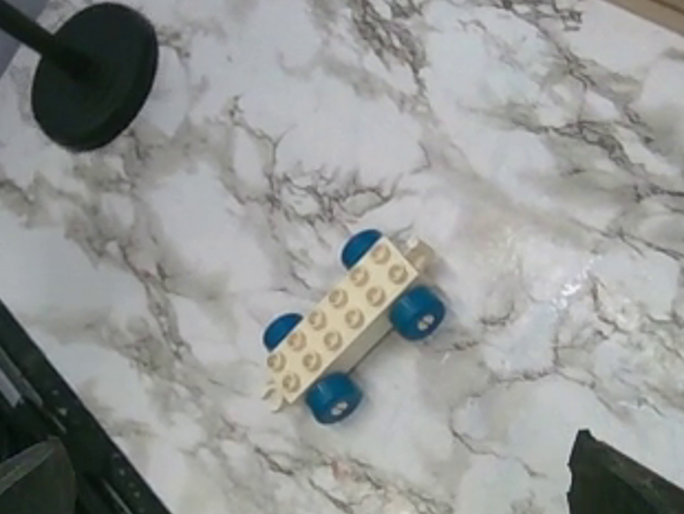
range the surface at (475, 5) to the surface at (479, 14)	0.7 cm
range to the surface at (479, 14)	49.6 cm
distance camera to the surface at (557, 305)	41.8 cm
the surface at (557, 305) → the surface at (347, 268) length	11.2 cm
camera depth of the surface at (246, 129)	56.4 cm
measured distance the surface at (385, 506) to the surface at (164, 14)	39.6 cm
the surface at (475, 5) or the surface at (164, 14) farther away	the surface at (164, 14)
